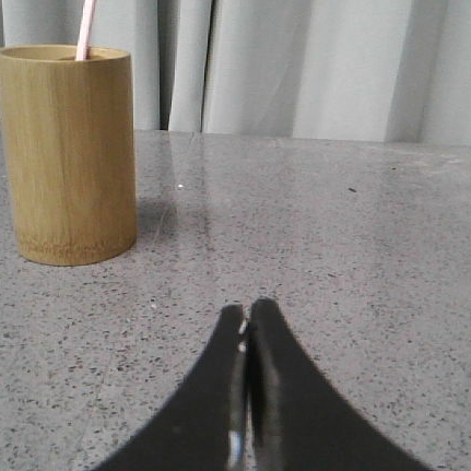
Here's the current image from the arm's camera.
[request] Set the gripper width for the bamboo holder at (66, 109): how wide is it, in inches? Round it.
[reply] Best guess: 3 inches.
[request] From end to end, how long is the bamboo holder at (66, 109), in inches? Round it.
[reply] I'd guess 6 inches.
